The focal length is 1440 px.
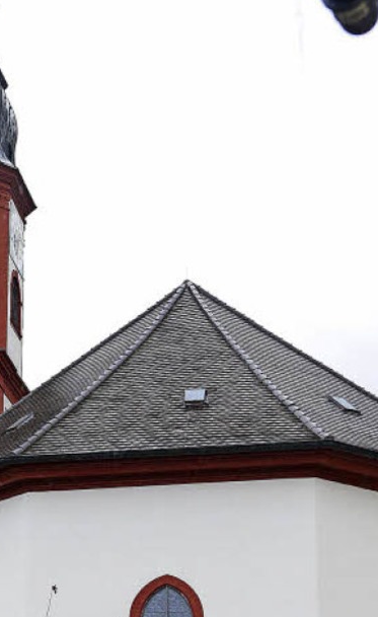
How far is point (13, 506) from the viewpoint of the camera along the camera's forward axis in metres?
18.3

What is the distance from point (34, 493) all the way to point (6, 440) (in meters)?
2.12

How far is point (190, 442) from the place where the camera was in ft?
58.5

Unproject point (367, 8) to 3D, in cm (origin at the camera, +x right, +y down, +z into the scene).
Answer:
(34, -58, 279)

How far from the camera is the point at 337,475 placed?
17.7 metres

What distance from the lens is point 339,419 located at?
19463mm

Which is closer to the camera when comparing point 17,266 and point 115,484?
point 115,484

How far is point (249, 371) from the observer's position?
1990 cm

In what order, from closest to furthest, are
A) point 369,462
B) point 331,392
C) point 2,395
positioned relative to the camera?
point 369,462, point 331,392, point 2,395

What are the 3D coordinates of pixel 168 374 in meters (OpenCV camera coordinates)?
(-0.28, 0.92, 20.03)

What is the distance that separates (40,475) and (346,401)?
5.29m

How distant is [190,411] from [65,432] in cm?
164

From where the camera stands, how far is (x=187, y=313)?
22.1 meters

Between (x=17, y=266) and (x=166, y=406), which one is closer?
(x=166, y=406)

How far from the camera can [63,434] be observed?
18579 mm

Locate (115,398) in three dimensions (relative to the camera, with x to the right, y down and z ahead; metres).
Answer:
(-1.00, 1.22, 19.49)

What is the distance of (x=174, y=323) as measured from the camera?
21776 mm

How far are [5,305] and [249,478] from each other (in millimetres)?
17948

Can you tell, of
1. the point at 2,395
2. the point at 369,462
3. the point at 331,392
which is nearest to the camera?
the point at 369,462

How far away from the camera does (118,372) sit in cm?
2030

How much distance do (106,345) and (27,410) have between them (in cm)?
178

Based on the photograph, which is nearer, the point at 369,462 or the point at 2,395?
the point at 369,462

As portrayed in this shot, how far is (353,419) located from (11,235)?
694 inches
